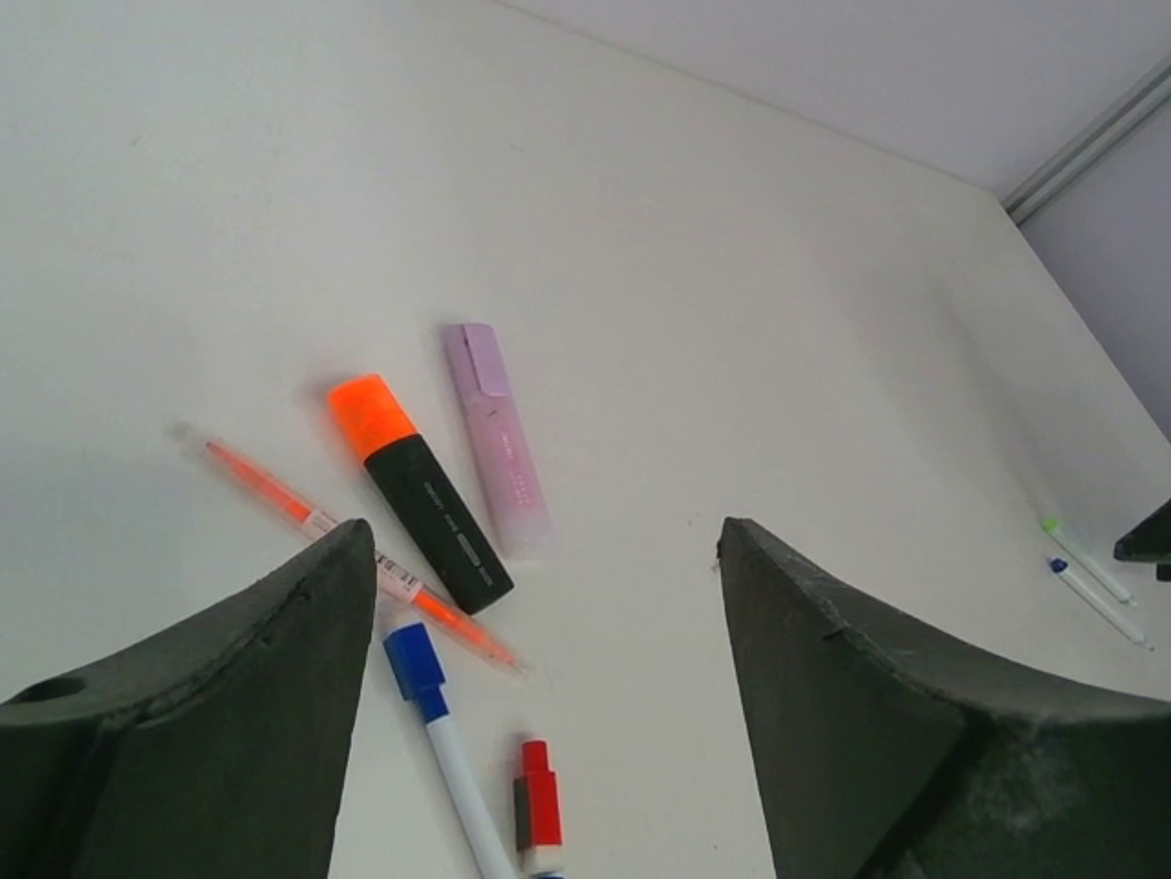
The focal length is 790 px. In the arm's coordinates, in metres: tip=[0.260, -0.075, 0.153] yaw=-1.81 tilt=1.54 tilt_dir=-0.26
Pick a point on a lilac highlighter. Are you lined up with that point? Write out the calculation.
Lilac highlighter: at (513, 495)
Spot straight below the gripper: (343, 751)
Error right in the picture ~ 0.052 m
Error up in the picture ~ 0.108 m
Picture right, in the arm's axes = (cos(yaw), sin(yaw)) = (cos(-1.81), sin(-1.81)) = (-0.237, -0.972)
Picture up, in the arm's axes = (-sin(yaw), cos(yaw)) = (0.972, -0.237)
Move = error right * picture right + error up * picture up = 0.052 * (-0.237, -0.972) + 0.108 * (0.972, -0.237) = (0.093, -0.076) m
Target = tip + move = (0.260, -0.075) + (0.093, -0.076) = (0.353, -0.151) m
Distance to move = sqrt(0.093**2 + (-0.076)**2) = 0.120 m
Lined up (within 0.02 m)? 0.120 >= 0.02, so no
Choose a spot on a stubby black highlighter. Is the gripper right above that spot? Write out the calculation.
Stubby black highlighter: at (407, 471)
Spot straight below the gripper: (343, 751)
Error right in the picture ~ 0.004 m
Error up in the picture ~ 0.104 m
Picture right, in the arm's axes = (cos(yaw), sin(yaw)) = (cos(-1.81), sin(-1.81)) = (-0.237, -0.972)
Picture up, in the arm's axes = (-sin(yaw), cos(yaw)) = (0.972, -0.237)
Move = error right * picture right + error up * picture up = 0.004 * (-0.237, -0.972) + 0.104 * (0.972, -0.237) = (0.100, -0.029) m
Target = tip + move = (0.260, -0.075) + (0.100, -0.029) = (0.360, -0.104) m
Distance to move = sqrt(0.100**2 + (-0.029)**2) = 0.104 m
Lined up (within 0.02 m)? 0.104 >= 0.02, so no
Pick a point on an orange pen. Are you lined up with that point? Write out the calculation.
Orange pen: at (465, 636)
Spot straight below the gripper: (343, 751)
Error right in the picture ~ 0.039 m
Error up in the picture ~ 0.048 m
Picture right, in the arm's axes = (cos(yaw), sin(yaw)) = (cos(-1.81), sin(-1.81)) = (-0.237, -0.972)
Picture up, in the arm's axes = (-sin(yaw), cos(yaw)) = (0.972, -0.237)
Move = error right * picture right + error up * picture up = 0.039 * (-0.237, -0.972) + 0.048 * (0.972, -0.237) = (0.037, -0.049) m
Target = tip + move = (0.260, -0.075) + (0.037, -0.049) = (0.297, -0.124) m
Distance to move = sqrt(0.037**2 + (-0.049)**2) = 0.061 m
Lined up (within 0.02 m)? 0.061 >= 0.02, so no
